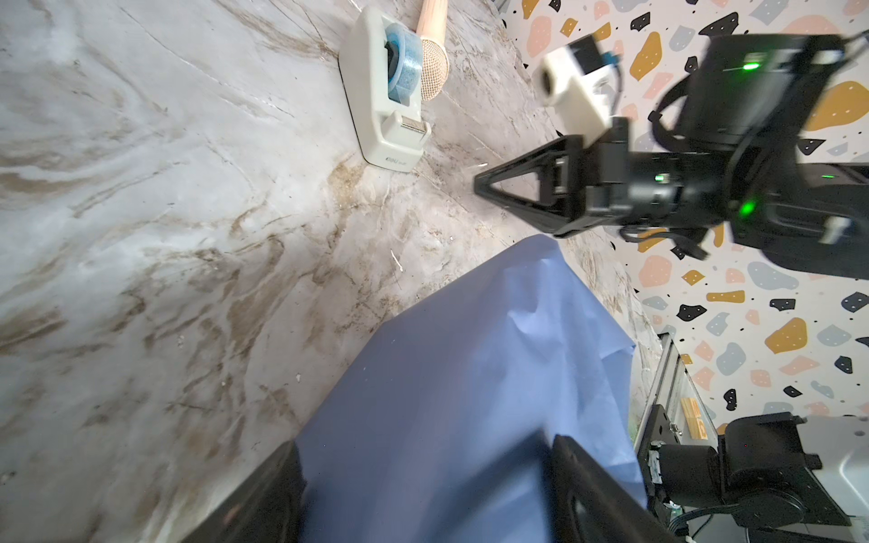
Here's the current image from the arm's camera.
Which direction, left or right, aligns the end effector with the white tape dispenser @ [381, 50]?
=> left
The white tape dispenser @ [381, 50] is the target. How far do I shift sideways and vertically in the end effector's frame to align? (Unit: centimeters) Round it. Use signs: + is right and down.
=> [-3, -14]
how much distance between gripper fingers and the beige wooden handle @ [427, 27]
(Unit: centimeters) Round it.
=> 40
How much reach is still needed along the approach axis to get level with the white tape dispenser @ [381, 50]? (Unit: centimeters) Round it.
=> 24
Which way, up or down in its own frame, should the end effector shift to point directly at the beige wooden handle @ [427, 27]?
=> up
